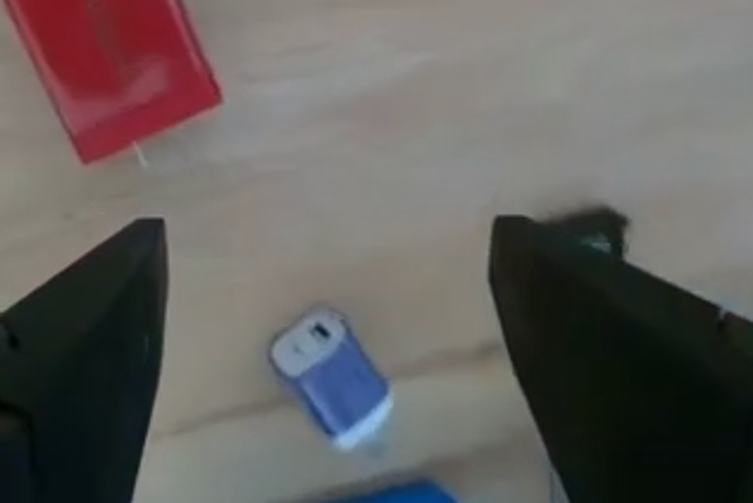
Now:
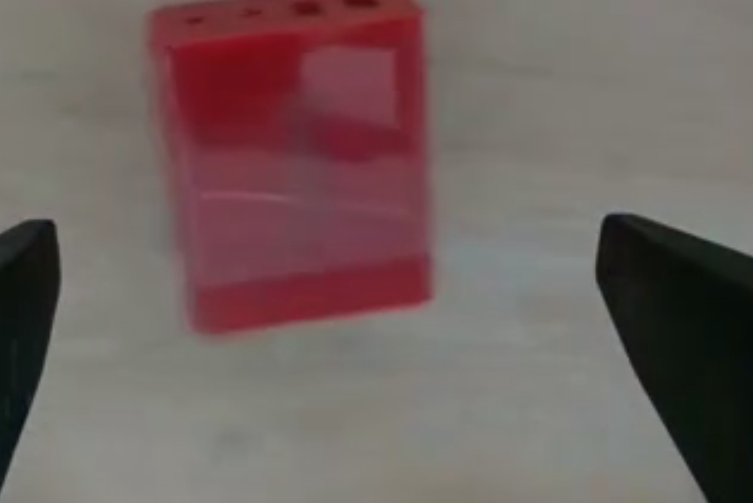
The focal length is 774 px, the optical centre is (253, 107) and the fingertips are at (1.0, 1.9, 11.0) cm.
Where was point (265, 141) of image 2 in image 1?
[84, 30]
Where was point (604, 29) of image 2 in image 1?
out of view
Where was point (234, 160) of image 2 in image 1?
[70, 47]
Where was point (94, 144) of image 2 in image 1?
out of view
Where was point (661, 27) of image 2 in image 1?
out of view
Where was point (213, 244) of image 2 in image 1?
[74, 101]
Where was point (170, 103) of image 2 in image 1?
[19, 25]
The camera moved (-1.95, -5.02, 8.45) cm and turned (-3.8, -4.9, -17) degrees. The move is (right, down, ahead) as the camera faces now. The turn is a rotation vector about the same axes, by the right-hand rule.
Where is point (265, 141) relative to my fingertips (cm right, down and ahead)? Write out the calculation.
In image 1: (84, 30)
Lens distortion: small
Without the rotation = (84, 30) rotated by (3.8, 4.9, 17) degrees = (187, -57)
Parallax in y = -57 - 141 = -198 px
Pixels from centre = -57 - 107 = -164 px
Depth = (focal length * move down - pixels from centre * move ahead) / parallax = (774 * (-5.02) - (-164) * 8.45) / (-198) = (-3885.48 - (-1385.8)) / (-198) = -2499.68 / (-198) = 12.6 cm
Right of the camera = (x - centre x) * depth / focal length = (265 - 253) * 12.6 / 774 = 0.2 cm
Down from the camera = (y - centre y) * depth / focal length = (141 - 107) * 12.6 / 774 = 0.6 cm
Offset = (right, down, depth) - fingertips = (0.2, 0.6, 12.6) - (1.0, 1.9, 11.0) = (-0.8, -1.3, 1.6) cm
Between the fingers? no
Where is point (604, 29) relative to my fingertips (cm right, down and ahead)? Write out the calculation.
In image 1: out of view, so can't triangulate
Depth by eye: about 15.3 cm
Right of the camera = (x - centre x) * depth / focal length = (604 - 253) * 15.3 / 774 = 6.9 cm
Down from the camera = (y - centre y) * depth / focal length = (29 - 107) * 15.3 / 774 = -1.5 cm
Offset = (right, down, depth) - fingertips = (6.9, -1.5, 15.3) - (1.0, 1.9, 11.0) = (5.9, -3.4, 4.3) cm
Between the fingers? no
